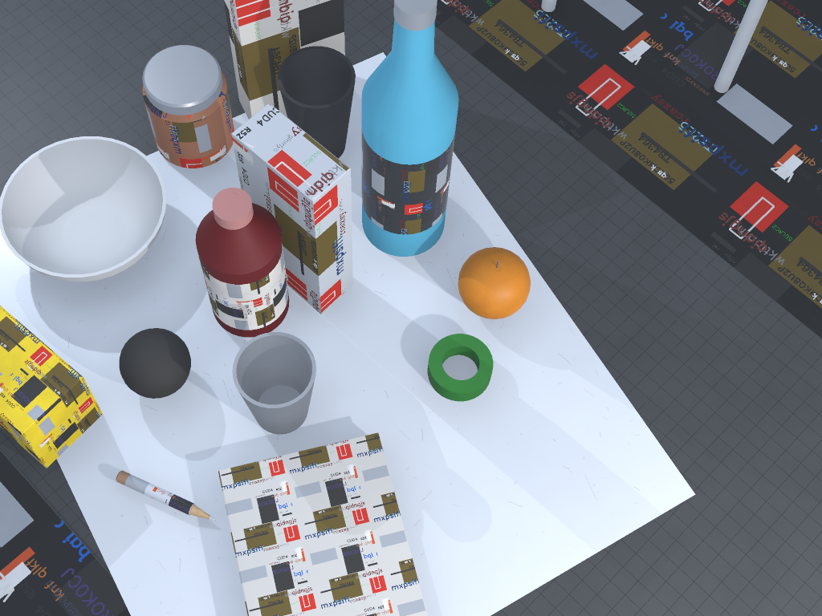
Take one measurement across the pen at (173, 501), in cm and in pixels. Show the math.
True span: about 8.8 cm
Edge pixels: (117, 475), (215, 520)
Apparent span = sqrt((215 - 117)^2 + (520 - 475)^2) = 108 px
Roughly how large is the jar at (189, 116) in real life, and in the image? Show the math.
True span: about 11.2 cm
Edge pixels: (177, 46), (198, 167)
Apparent span = sqrt((198 - 177)^2 + (167 - 46)^2) = 123 px
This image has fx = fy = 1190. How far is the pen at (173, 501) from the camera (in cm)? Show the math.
Distance from the camera = focal length * true span / apparent span = 1190 * 8.8 / 108 = 97.0 cm
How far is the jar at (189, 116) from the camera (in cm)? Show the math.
Distance from the camera = focal length * true span / apparent span = 1190 * 11.2 / 123 = 108.4 cm
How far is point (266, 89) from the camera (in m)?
1.087
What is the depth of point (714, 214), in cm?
217.8
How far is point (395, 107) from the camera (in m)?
0.894
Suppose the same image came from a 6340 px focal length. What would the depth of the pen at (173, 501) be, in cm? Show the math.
Distance from the camera = focal length * true span / apparent span = 6340 * 8.8 / 108 = 516.6 cm
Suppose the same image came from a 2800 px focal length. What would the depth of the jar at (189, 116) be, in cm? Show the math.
Distance from the camera = focal length * true span / apparent span = 2800 * 11.2 / 123 = 255.0 cm
